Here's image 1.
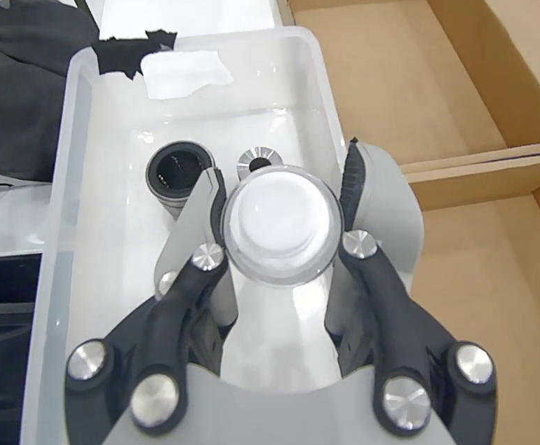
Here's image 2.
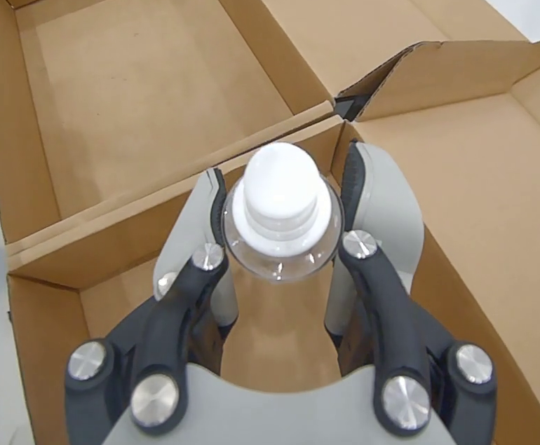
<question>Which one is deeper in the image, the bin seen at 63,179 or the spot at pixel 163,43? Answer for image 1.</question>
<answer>the spot at pixel 163,43</answer>
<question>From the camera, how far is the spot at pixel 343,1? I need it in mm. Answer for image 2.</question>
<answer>273 millimetres</answer>
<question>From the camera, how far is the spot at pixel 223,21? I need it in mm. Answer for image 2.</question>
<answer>319 millimetres</answer>
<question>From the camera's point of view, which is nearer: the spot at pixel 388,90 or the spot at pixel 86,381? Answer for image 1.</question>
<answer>the spot at pixel 86,381</answer>
